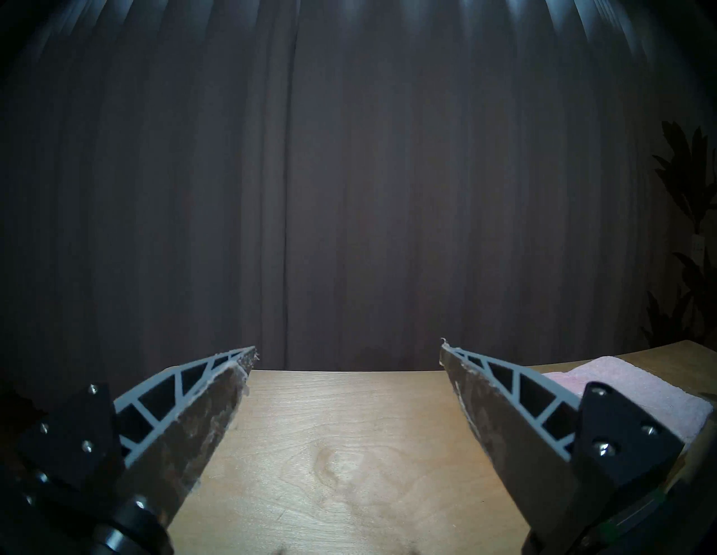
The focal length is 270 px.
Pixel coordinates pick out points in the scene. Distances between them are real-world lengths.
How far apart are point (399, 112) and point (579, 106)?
2.466 feet

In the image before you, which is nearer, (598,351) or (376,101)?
(376,101)

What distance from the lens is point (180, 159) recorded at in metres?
0.829

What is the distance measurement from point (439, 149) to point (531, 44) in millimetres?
632

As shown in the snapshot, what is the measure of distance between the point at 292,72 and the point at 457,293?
93.8 centimetres

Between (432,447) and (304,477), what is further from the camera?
(432,447)

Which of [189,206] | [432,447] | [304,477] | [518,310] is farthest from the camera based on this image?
[518,310]

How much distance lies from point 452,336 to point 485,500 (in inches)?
32.18

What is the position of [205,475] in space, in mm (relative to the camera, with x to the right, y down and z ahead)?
(-133, 179, 213)

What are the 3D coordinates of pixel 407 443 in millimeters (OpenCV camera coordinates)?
(57, 176, 270)

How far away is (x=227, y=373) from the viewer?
88 mm

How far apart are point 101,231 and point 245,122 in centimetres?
64.4

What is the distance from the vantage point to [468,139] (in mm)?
883

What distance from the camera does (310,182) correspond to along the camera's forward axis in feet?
2.883

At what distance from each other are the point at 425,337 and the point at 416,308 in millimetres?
114

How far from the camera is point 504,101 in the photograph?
0.869 m

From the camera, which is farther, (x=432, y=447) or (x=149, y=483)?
(x=432, y=447)

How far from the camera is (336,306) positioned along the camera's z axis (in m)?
0.937

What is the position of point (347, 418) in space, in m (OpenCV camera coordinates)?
(-0.007, 0.168, 0.310)

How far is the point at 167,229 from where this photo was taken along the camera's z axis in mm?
853

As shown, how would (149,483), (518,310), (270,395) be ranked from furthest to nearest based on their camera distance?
(518,310), (270,395), (149,483)

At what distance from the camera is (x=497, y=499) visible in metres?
0.195

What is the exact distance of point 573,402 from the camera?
0.198 feet
